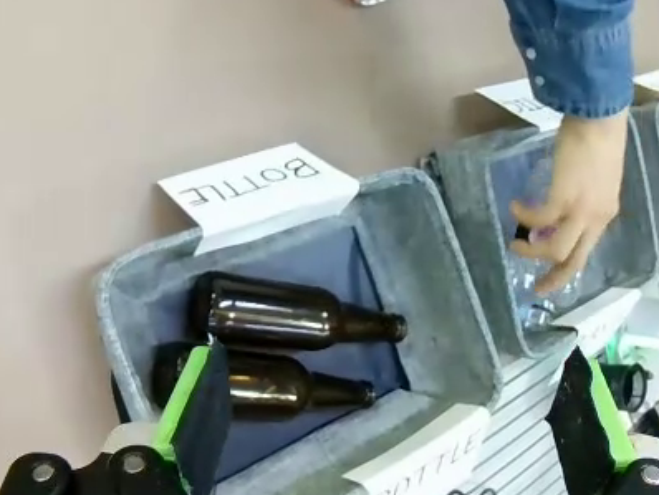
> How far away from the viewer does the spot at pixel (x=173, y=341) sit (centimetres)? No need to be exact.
44 cm.
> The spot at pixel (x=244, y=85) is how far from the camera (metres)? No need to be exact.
0.47 m.
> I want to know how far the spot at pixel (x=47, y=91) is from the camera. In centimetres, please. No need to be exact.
38 cm.
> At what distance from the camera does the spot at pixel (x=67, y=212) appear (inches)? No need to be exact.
15 in.
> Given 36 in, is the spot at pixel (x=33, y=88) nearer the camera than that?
Yep.
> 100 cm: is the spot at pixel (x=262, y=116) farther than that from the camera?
Nope.
